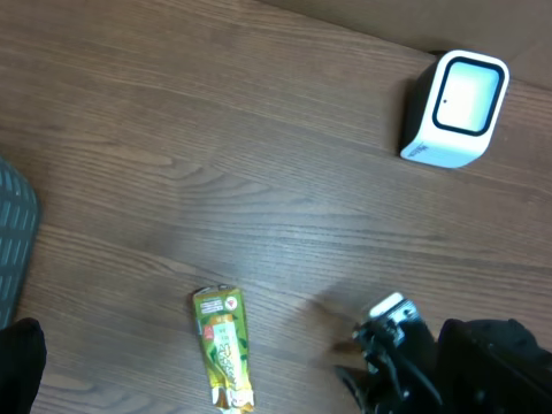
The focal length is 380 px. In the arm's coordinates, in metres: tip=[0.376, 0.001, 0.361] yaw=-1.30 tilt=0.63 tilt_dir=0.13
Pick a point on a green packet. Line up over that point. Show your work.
Green packet: pixel (217, 299)
Spot straight below the gripper: (200, 286)
Gap right in the image: about 0.018 m
Gap up in the image: about -0.012 m
Image right, in the arm's axes = (cos(yaw), sin(yaw)) = (cos(-1.30), sin(-1.30)) = (0.267, -0.964)
Image up, in the arm's axes = (-sin(yaw), cos(yaw)) = (0.964, 0.267)
Move = gap right * image right + gap up * image up = 0.018 * (0.267, -0.964) + (-0.012) * (0.964, 0.267) = (-0.007, -0.021) m
Target = tip + move = (0.376, 0.001) + (-0.007, -0.021) = (0.369, -0.020) m
Length of the move = sqrt((-0.007)^2 + (-0.021)^2) = 0.022 m
Lined up already (within 0.02 m)? 0.022 >= 0.02, so no
